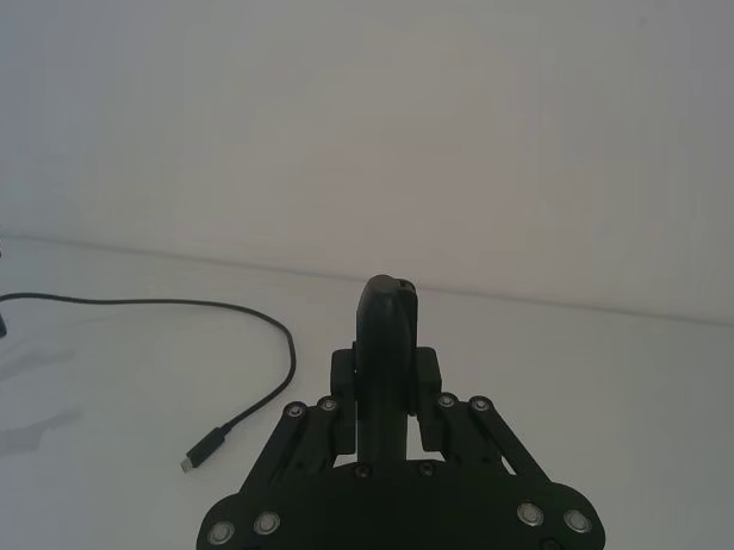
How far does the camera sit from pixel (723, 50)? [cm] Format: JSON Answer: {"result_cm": 40.8}
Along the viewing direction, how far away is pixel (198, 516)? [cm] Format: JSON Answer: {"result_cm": 28.6}
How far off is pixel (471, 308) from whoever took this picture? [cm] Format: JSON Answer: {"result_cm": 49.5}
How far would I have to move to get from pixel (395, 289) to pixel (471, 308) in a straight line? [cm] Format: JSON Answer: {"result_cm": 35.9}
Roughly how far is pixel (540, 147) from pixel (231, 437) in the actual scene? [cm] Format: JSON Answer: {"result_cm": 40.1}
